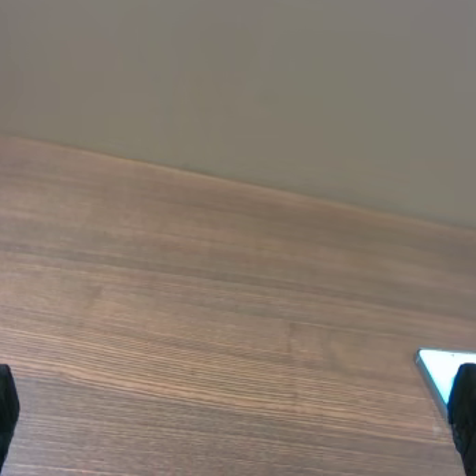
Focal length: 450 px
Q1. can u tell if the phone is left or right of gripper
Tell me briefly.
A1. I'm going with right.

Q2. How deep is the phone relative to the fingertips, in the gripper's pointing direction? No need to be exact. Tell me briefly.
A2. The phone is 219 mm ahead.

